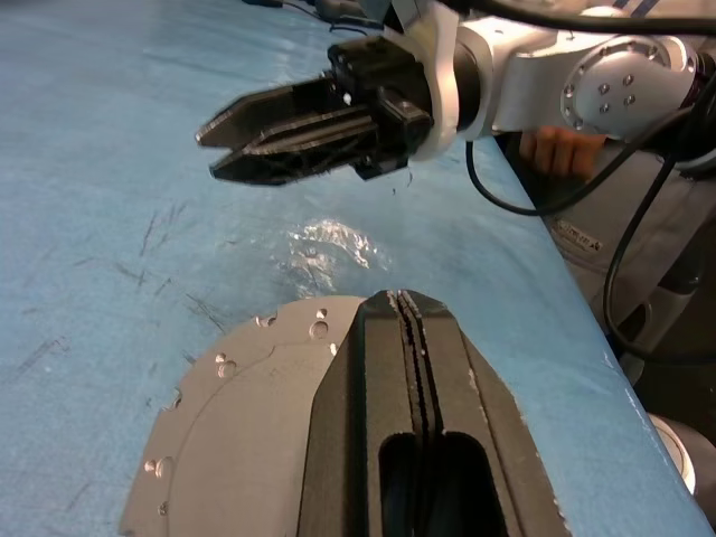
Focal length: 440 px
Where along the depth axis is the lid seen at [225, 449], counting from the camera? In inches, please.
3.6 in
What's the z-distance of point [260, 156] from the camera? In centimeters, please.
17.3 cm
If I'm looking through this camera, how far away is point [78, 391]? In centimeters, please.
17.4 cm
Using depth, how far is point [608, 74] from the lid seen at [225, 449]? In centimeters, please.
23.9 cm
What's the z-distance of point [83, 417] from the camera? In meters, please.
0.166 m
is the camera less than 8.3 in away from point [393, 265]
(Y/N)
N
